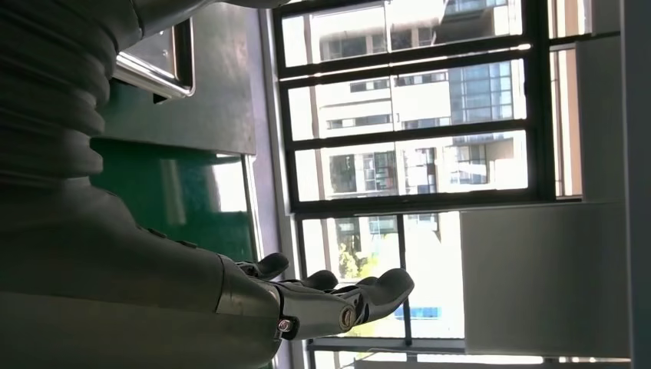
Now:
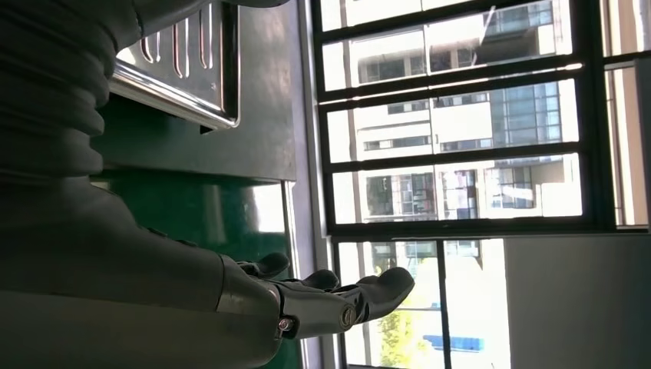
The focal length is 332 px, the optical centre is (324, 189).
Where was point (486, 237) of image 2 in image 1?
[443, 211]
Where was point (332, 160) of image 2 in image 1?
[295, 137]
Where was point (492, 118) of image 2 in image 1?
[450, 96]
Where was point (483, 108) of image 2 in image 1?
[442, 87]
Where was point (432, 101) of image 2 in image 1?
[393, 79]
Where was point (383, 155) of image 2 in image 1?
[345, 133]
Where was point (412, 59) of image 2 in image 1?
[374, 36]
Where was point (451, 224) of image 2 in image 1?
[411, 198]
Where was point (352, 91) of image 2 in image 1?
[314, 67]
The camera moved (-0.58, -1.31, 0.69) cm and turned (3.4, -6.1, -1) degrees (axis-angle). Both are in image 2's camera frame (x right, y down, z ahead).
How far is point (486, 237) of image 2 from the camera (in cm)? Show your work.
In image 1: (443, 211)
Lens distortion: small
With the camera's turn undone = (443, 211) rotated by (-3.4, 6.1, 1) degrees = (485, 235)
Parallax in y = 235 - 237 = -2 px, too small to triangulate
Depth by eye ≈ 186.0 cm
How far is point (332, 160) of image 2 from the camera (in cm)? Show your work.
In image 1: (295, 137)
Lens distortion: small
With the camera's turn undone = (295, 137) rotated by (-3.4, 6.1, 1) degrees = (331, 157)
Parallax in y = 157 - 160 = -3 px, too small to triangulate
Depth by eye ≈ 226.6 cm
